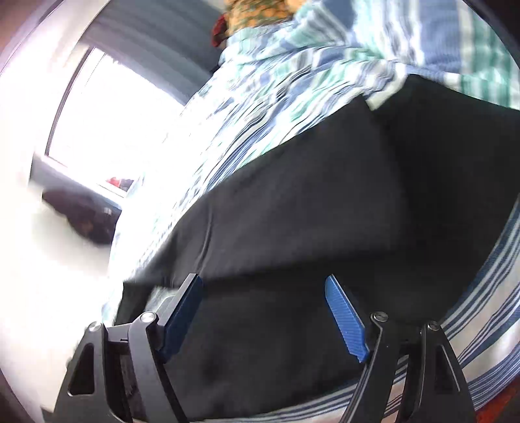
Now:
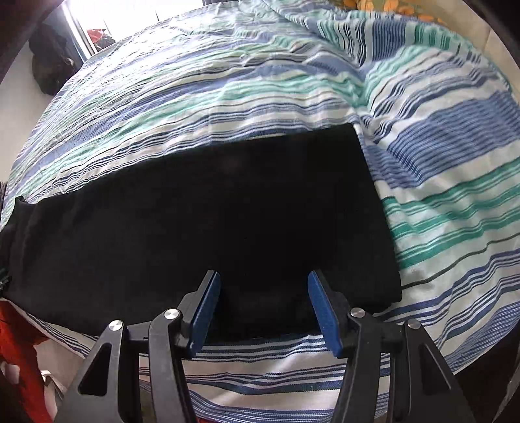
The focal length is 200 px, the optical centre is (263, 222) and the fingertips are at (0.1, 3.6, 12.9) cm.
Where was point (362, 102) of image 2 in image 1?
[378, 57]
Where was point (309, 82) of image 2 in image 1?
[336, 71]
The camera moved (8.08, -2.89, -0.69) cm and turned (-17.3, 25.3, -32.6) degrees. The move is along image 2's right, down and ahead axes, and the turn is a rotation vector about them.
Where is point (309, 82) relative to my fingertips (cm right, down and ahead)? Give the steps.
In image 1: (336, 71)
Lens distortion: too large to triangulate
Estimated depth ≈ 21.5 cm
Right of the camera ≈ 6.2 cm
Down from the camera ≈ -18.9 cm
From the fingertips = (right, down, depth) − fingertips = (6.2, -18.9, 21.5) − (0.1, 3.6, 12.9) = (6.1, -22.5, 8.6) cm
Would the fingertips close on that exact spot? no
